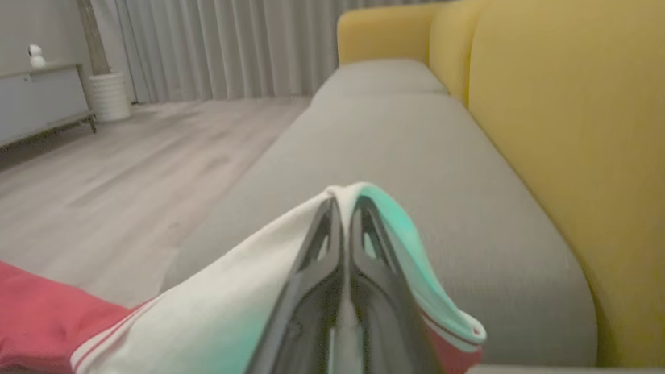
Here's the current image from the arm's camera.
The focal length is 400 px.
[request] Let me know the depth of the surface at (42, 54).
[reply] Depth: 2.786 meters.
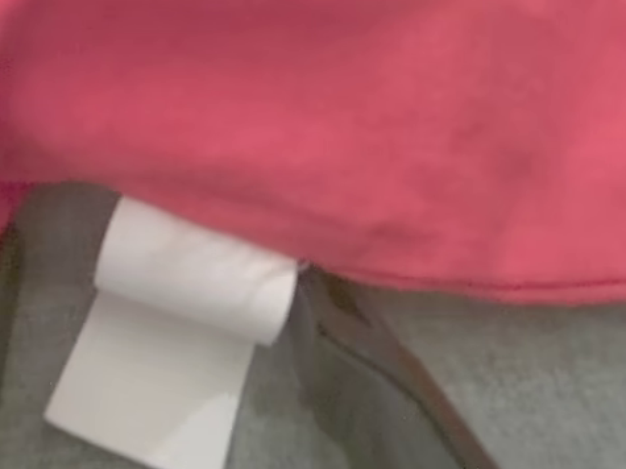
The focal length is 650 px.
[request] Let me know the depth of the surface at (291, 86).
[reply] Depth: 0.086 meters.
